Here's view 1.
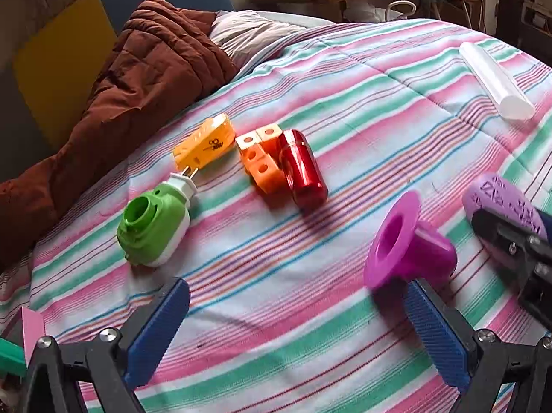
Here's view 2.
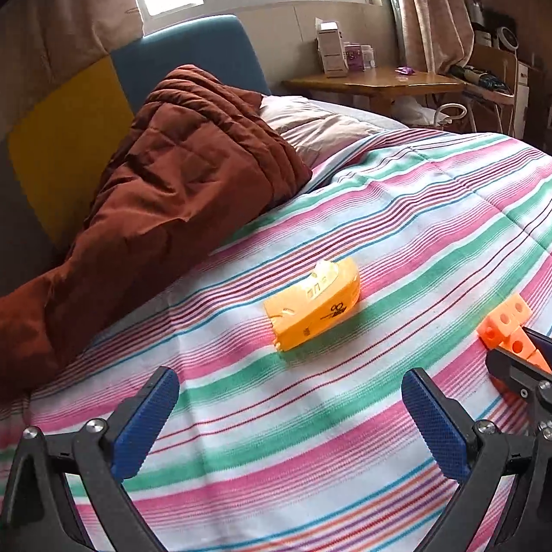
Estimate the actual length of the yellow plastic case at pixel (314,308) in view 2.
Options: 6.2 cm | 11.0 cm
6.2 cm
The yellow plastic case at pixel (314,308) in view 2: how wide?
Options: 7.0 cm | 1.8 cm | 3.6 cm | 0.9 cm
3.6 cm
